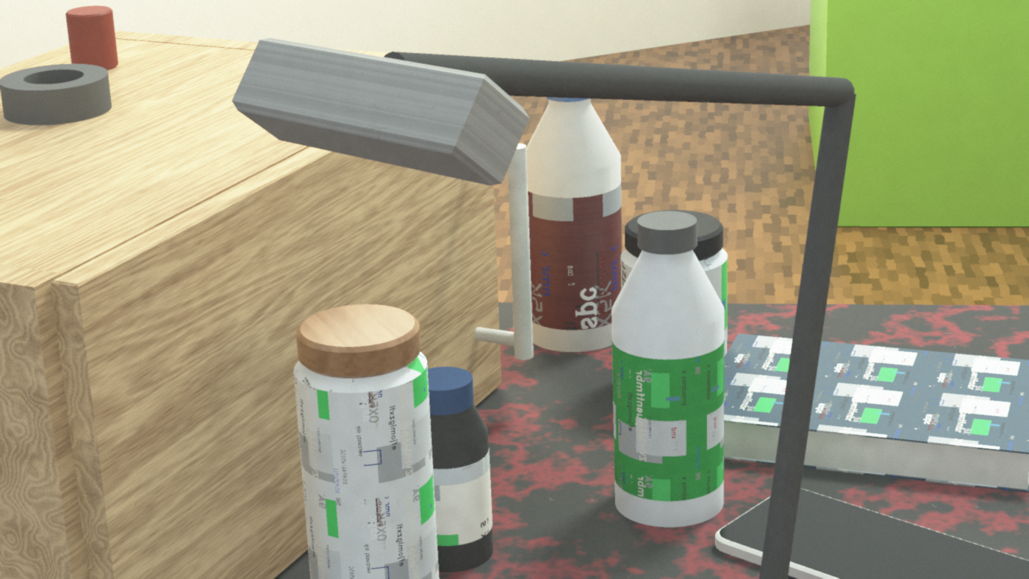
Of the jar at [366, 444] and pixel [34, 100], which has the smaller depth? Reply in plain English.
The jar at [366, 444] is nearer the lens.
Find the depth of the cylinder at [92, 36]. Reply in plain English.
It's about 111.5cm away.
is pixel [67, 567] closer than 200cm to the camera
Yes.
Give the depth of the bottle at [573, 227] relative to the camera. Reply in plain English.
That's 119.4cm.
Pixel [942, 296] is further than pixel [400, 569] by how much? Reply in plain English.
The gap is 217.8cm.
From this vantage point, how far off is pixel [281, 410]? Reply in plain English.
About 94.2cm.
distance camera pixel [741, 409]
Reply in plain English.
The depth is 107.6cm.
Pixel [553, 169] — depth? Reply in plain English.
It's roughly 118.4cm from the lens.
